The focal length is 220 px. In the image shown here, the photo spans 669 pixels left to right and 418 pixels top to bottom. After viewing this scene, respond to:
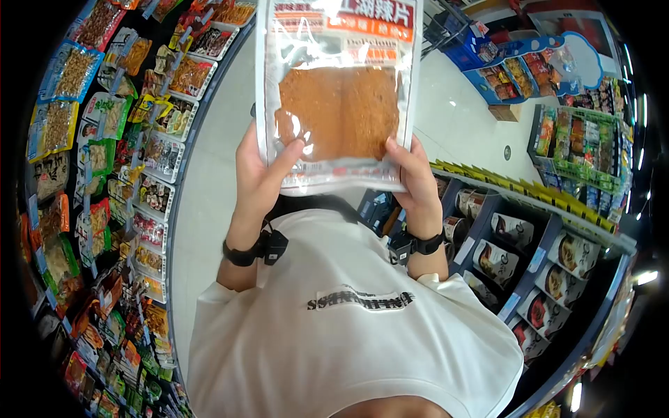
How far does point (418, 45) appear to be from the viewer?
198 mm

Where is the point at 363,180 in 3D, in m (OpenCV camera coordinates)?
(0.029, -0.038, 0.277)

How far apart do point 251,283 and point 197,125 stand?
114.4cm

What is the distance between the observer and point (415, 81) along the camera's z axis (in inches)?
8.89

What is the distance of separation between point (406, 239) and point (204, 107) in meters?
1.300

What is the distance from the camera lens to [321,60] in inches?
7.37

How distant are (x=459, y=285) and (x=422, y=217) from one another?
162 mm

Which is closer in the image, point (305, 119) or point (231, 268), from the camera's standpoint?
point (305, 119)

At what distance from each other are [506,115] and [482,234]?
180.3 cm

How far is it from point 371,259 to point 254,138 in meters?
0.232

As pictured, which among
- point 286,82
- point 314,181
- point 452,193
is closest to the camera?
point 286,82

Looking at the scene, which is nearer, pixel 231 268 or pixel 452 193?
pixel 231 268

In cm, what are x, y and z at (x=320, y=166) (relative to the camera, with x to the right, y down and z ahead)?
(-2.3, -5.1, 25.1)

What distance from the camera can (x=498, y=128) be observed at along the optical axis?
70.67 inches

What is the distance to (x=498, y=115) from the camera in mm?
1676

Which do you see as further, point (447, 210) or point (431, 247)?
point (447, 210)

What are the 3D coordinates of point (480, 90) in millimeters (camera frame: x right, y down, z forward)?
(1390, -1180, 1540)

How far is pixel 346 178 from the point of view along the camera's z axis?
27.0 cm

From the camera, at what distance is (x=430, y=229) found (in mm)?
322

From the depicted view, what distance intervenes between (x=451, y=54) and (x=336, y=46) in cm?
199.7

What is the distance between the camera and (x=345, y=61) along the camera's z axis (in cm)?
19.3

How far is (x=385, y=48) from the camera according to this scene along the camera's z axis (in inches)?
7.65

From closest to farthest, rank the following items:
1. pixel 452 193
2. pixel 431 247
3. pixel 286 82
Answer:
pixel 286 82, pixel 431 247, pixel 452 193
